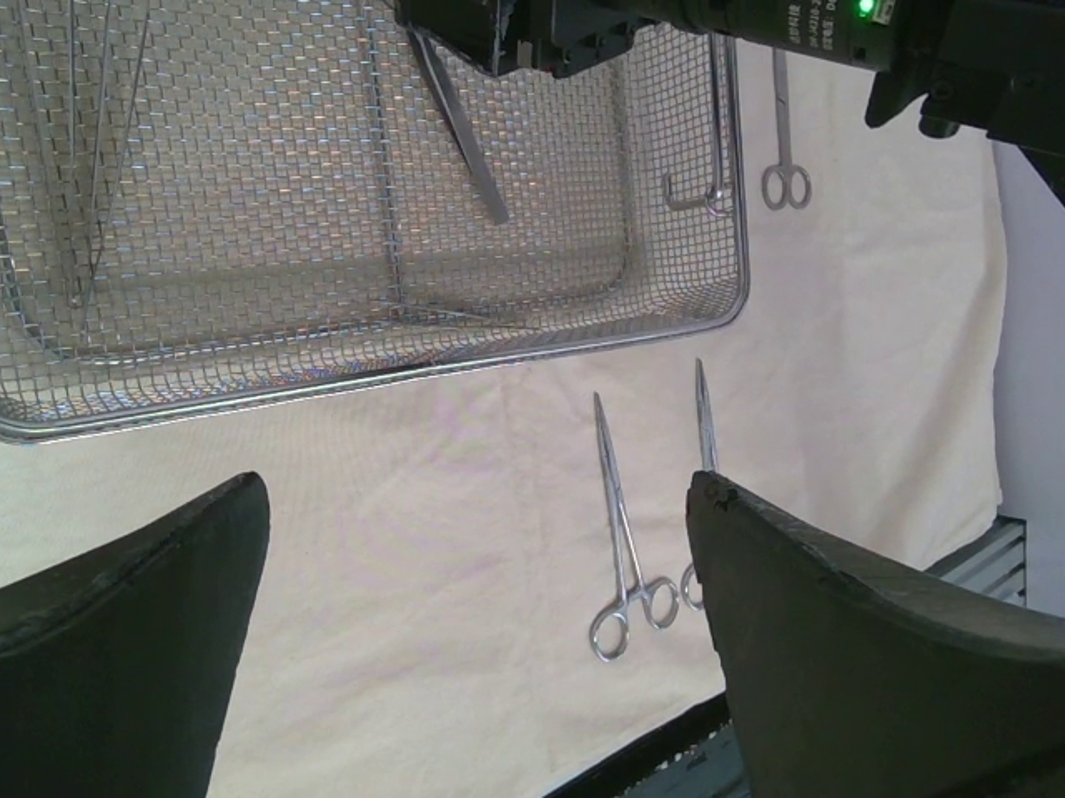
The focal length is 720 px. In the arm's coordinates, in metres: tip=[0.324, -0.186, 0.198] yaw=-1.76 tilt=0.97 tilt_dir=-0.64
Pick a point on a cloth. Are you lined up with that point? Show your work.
Cloth: pixel (425, 685)
Spot straight below the gripper: (250, 430)
Offset right in the image: about 0.084 m
Offset up in the image: about -0.134 m
Image right, in the arm's axes = (cos(yaw), sin(yaw)) = (cos(-1.76), sin(-1.76)) = (-0.188, -0.982)
Image up, in the arm's axes = (-sin(yaw), cos(yaw)) = (0.982, -0.188)
Move = offset right * image right + offset up * image up = 0.084 * (-0.188, -0.982) + (-0.134) * (0.982, -0.188) = (-0.147, -0.057) m
Goal = tip + move = (0.324, -0.186) + (-0.147, -0.057) = (0.177, -0.243) m
Distance to move = sqrt((-0.147)^2 + (-0.057)^2) = 0.158 m
Lined up (within 0.02 m)? 0.158 >= 0.02, so no
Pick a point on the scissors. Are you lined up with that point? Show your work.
Scissors: pixel (787, 173)
Spot straight below the gripper: (250, 430)
Offset right in the image: about 0.363 m
Offset up in the image: about 0.160 m
Image right, in the arm's axes = (cos(yaw), sin(yaw)) = (cos(-1.76), sin(-1.76)) = (-0.188, -0.982)
Image up, in the arm's axes = (-sin(yaw), cos(yaw)) = (0.982, -0.188)
Move = offset right * image right + offset up * image up = 0.363 * (-0.188, -0.982) + 0.160 * (0.982, -0.188) = (0.089, -0.387) m
Goal = tip + move = (0.324, -0.186) + (0.089, -0.387) = (0.413, -0.573) m
Distance to move = sqrt(0.089^2 + (-0.387)^2) = 0.397 m
Lined up (within 0.02 m)? 0.397 >= 0.02, so no
